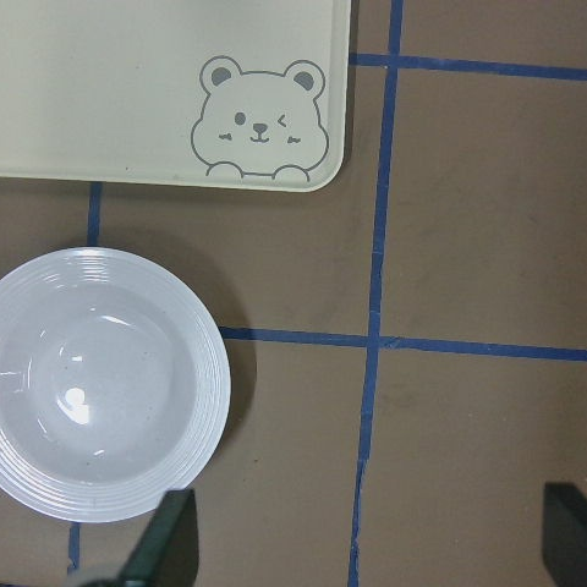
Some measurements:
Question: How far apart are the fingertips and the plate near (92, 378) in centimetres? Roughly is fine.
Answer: About 38 centimetres.

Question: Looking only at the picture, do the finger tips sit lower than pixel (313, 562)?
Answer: No.

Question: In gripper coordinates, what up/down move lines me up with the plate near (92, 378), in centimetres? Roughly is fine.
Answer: Down by 5 centimetres.

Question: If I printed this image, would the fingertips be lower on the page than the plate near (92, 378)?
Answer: Yes.

